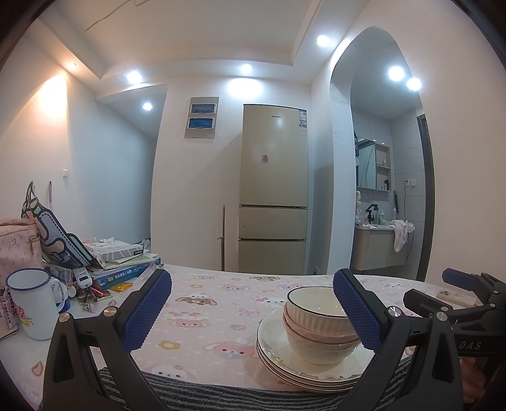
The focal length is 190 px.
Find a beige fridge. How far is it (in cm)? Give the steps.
Position in the image: (273, 204)
Edges: (240, 188), (307, 191)
Apparent span = sqrt((307 - 240)^2 + (191 - 188)^2) = 67 px
Physical span: about 51.7 cm
Distance = focal length * physical span / apparent span = 190 * 51.7 / 67 = 146.6 cm
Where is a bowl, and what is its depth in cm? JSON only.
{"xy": [304, 311], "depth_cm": 18.0}
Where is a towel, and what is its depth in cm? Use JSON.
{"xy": [401, 227], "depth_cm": 154.2}
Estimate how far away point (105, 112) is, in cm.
201.5
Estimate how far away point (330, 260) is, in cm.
157.0
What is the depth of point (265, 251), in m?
1.44
